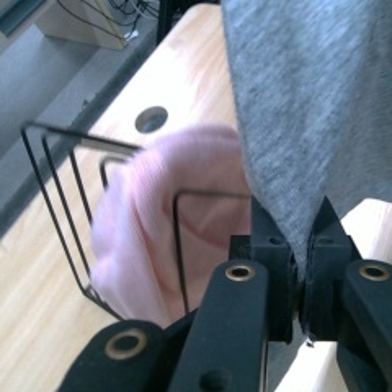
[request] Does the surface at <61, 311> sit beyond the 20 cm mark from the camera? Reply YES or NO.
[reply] YES.
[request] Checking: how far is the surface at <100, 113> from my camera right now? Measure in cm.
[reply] I'd say 149.7 cm.
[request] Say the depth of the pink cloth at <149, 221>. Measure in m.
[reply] I'd estimate 0.197 m.
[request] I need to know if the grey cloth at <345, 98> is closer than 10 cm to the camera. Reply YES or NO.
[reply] YES.
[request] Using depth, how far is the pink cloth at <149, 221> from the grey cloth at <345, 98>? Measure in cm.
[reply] Around 13.8 cm.
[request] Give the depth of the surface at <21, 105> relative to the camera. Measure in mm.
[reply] I'd say 1695 mm.
